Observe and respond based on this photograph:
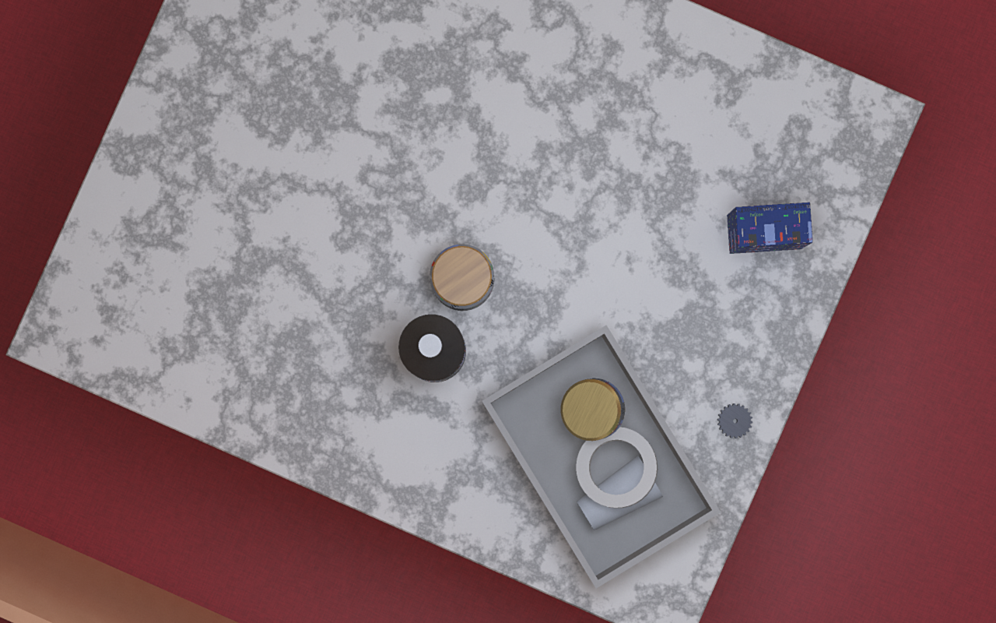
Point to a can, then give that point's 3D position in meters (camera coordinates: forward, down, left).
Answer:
(592,409), at (4.218, 0.134, -0.129)

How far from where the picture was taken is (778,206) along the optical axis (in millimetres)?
4187

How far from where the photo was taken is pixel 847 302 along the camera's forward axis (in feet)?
16.52

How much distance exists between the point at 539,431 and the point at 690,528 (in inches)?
10.63

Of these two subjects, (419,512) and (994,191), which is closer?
(419,512)

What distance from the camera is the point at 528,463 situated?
4333mm

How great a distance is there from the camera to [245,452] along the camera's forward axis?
14.228 feet

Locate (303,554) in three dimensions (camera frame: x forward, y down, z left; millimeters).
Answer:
(5021, 395, 318)

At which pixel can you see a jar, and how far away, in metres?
(461, 277), 4.241 metres

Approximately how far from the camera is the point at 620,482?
4.27 m

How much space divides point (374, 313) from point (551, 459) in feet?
1.06

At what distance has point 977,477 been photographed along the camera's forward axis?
5025mm

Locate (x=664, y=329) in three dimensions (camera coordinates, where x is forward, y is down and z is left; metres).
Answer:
(4.343, 0.026, -0.234)

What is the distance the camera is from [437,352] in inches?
158.69

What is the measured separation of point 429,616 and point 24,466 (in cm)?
70.4

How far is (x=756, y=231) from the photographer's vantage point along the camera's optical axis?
13.732 ft

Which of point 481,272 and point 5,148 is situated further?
point 5,148

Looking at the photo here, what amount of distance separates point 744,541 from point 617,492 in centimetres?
79.7

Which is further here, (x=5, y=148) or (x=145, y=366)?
(x=5, y=148)
